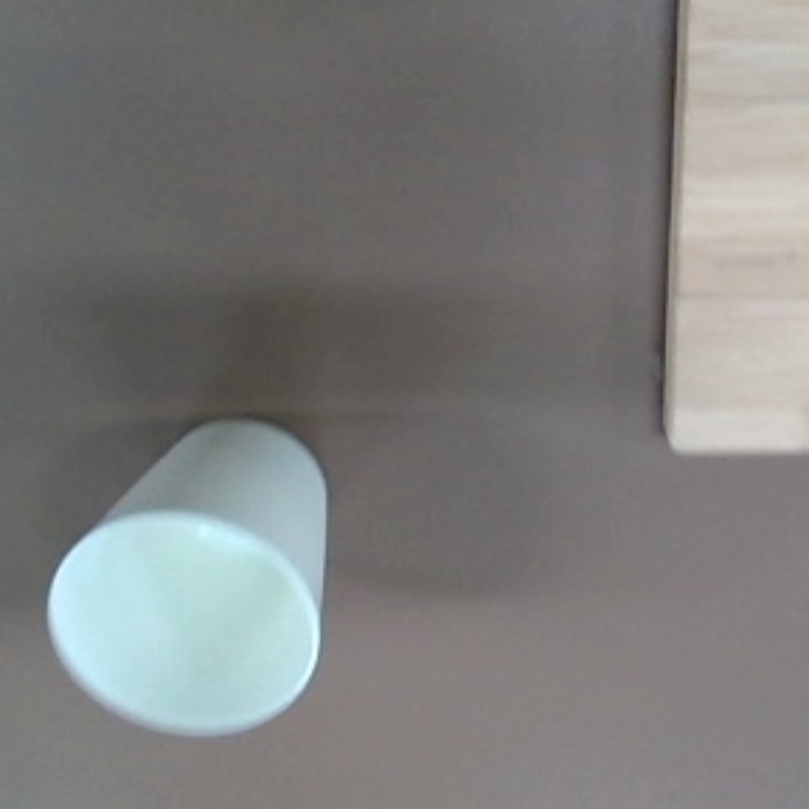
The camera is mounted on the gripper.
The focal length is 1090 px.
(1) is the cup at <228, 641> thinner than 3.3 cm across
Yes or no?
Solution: No
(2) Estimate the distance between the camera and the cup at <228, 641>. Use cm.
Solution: 35.1
